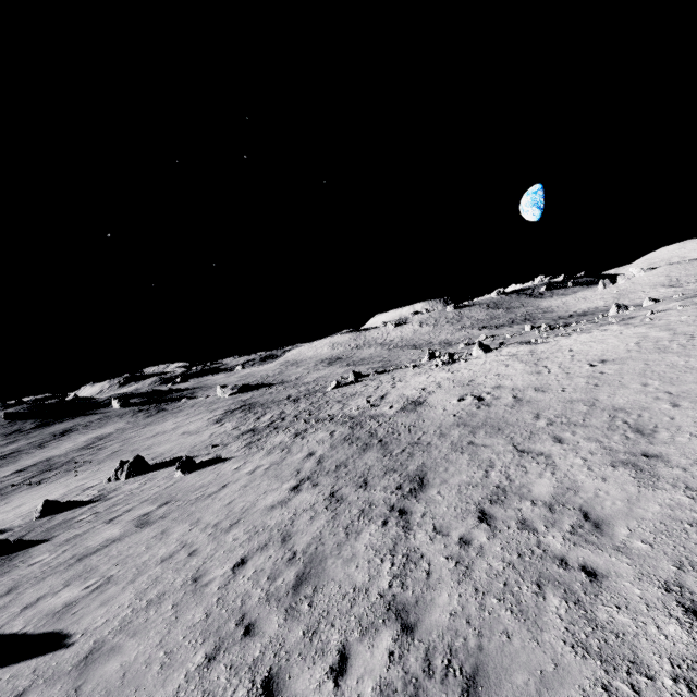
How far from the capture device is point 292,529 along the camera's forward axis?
9.30 metres

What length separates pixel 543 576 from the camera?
568 centimetres

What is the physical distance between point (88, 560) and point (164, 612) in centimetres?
563

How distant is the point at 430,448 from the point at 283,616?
7502 mm

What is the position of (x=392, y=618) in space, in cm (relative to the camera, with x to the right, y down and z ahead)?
(72, 438, 566)

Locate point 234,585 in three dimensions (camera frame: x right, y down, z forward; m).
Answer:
(-2.47, 5.15, 7.58)

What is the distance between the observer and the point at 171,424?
44.7m

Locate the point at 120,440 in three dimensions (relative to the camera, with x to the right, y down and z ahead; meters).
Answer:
(-26.25, 10.59, 40.09)

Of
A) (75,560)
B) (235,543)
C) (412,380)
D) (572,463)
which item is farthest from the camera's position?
(412,380)

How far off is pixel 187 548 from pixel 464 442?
9.15 m

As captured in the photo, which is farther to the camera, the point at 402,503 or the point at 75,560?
the point at 75,560

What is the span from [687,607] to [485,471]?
5.17 meters

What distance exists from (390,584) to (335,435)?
11.6 meters

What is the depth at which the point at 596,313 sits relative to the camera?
61312 mm

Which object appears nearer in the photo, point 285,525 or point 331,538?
point 331,538

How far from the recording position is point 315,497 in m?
11.0

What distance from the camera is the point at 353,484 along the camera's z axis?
36.7 feet

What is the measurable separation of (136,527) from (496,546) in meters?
12.3

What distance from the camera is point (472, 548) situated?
6773 millimetres

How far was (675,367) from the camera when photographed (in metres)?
12.3

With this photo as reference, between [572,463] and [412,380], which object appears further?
[412,380]

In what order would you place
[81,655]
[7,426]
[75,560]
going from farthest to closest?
[7,426], [75,560], [81,655]

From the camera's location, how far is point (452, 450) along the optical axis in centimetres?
1172
